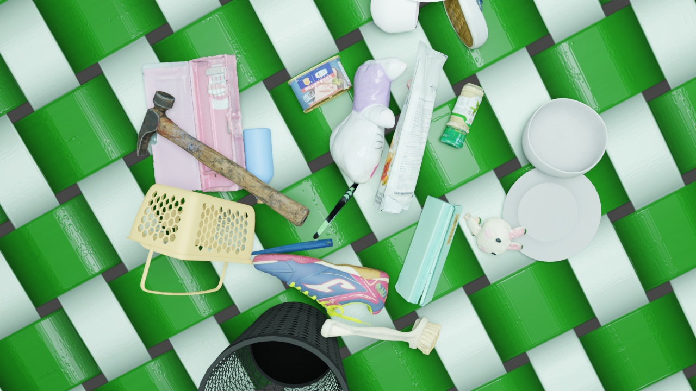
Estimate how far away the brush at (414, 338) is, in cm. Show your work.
Opposite edges: (325, 319), (437, 338)
True size parallel to the image plane ≈ 18.7 cm
Size in the image = √((437 - 325)² + (338 - 319)²) = 114 px
Focal length ≈ 500 px
Distance from the camera = focal length · true size / size in the image = 500 · 18.7 / 114 = 82.0 cm
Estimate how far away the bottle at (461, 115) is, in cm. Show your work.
Opposite edges: (476, 85), (450, 146)
True size parallel to the image plane ≈ 11.6 cm
Size in the image = √((476 - 450)² + (146 - 85)²) = 66 px
Distance from the camera = focal length · true size / size in the image = 500 · 11.6 / 66 = 87.9 cm
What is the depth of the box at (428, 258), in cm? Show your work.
Opposite edges: (445, 202), (410, 303)
True size parallel to the image plane ≈ 18.9 cm
Size in the image = √((445 - 410)² + (303 - 202)²) = 107 px
Distance from the camera = focal length · true size / size in the image = 500 · 18.9 / 107 = 88.3 cm
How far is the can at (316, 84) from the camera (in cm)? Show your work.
Opposite edges: (296, 97), (345, 71)
True size parallel to the image plane ≈ 9.6 cm
Size in the image = √((345 - 296)² + (97 - 71)²) = 55 px
Distance from the camera = focal length · true size / size in the image = 500 · 9.6 / 55 = 87.3 cm
